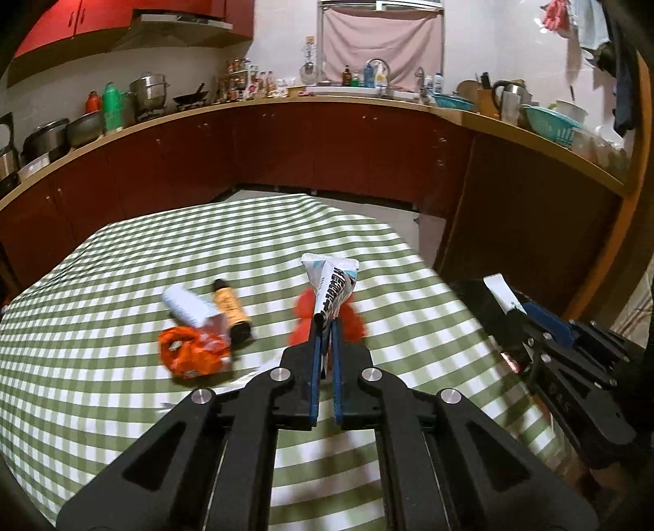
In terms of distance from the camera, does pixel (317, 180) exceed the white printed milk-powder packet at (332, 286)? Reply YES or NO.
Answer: YES.
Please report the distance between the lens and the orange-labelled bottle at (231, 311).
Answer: Roughly 20.6 centimeters.
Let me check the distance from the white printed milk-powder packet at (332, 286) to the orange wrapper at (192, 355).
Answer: Best guess: 12.3 centimeters.
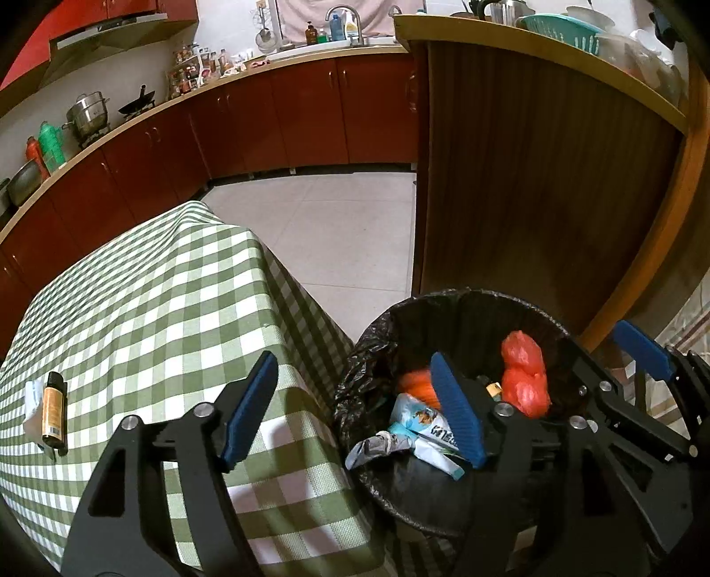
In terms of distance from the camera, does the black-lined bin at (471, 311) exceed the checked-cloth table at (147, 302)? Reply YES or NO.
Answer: YES.
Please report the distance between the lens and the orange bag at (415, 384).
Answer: Roughly 24.9 centimeters.
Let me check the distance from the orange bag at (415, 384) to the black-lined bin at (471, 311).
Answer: Best guess: 9.0 centimeters.
